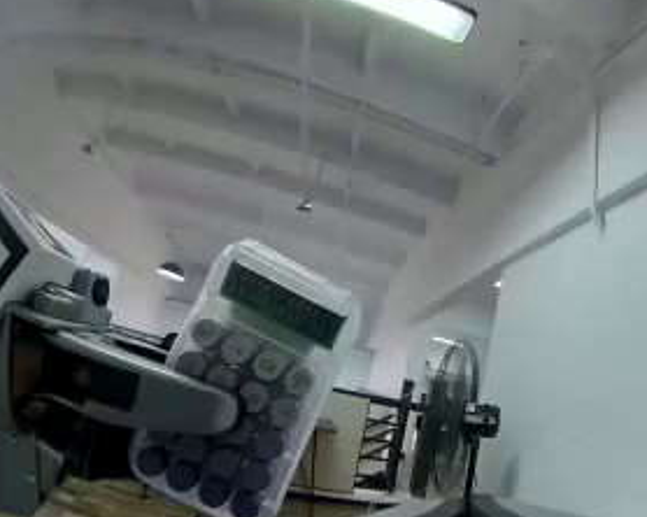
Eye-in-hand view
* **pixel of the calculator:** (243, 385)
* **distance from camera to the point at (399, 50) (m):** 2.70
